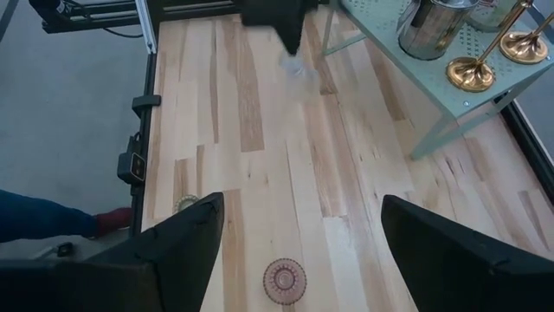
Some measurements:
the short gold candlestick located at (470, 74) offset above or below gripper aim (wrist camera): 27 mm up
camera depth of the short gold candlestick located at (470, 74): 410 mm
the short gold candlestick located at (470, 74) horizontal side vs hand: Right
